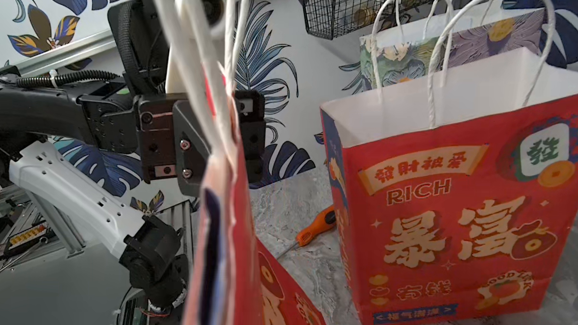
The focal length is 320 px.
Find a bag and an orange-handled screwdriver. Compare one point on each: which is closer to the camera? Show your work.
Bag: at (458, 196), depth ≈ 31.1 cm
Orange-handled screwdriver: at (323, 222), depth ≈ 60.5 cm
Comparison: 31.1 < 60.5
Answer: bag
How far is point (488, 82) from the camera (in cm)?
34.4
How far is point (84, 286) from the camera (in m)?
0.687
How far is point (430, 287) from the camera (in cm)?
38.0
